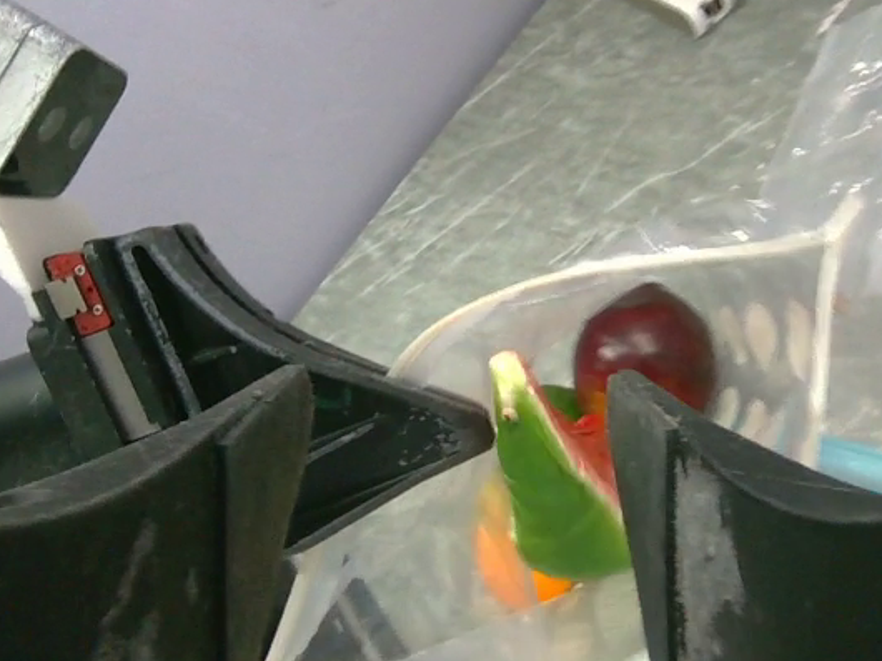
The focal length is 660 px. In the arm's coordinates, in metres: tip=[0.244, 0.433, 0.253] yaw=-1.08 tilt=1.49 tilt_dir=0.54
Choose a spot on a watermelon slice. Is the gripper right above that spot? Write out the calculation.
Watermelon slice: at (561, 478)
Where the gripper would land: (745, 569)
Offset right in the picture ≈ -0.009 m
Offset up in the picture ≈ -0.004 m
Picture right, in the arm's axes = (cos(yaw), sin(yaw)) = (cos(-1.08), sin(-1.08)) = (0.471, -0.882)
Picture up, in the arm's axes = (-sin(yaw), cos(yaw)) = (0.882, 0.471)
Move = offset right × picture right + offset up × picture up = -0.009 × (0.471, -0.882) + (-0.004) × (0.882, 0.471) = (-0.008, 0.006) m
Goal = tip + move = (0.244, 0.433) + (-0.008, 0.006) = (0.236, 0.439) m
Length of the move = √((-0.008)² + 0.006²) = 0.010 m
Lined up (within 0.02 m)? 0.010 < 0.02, so yes
